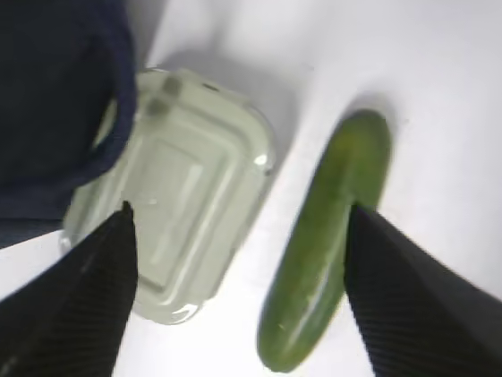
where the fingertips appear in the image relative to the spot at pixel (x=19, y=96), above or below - Below.
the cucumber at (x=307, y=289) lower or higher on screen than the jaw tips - Lower.
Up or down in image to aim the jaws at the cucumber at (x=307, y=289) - Down.
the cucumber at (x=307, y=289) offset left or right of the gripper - 41 mm to the right.
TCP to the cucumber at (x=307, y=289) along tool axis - 102 mm.
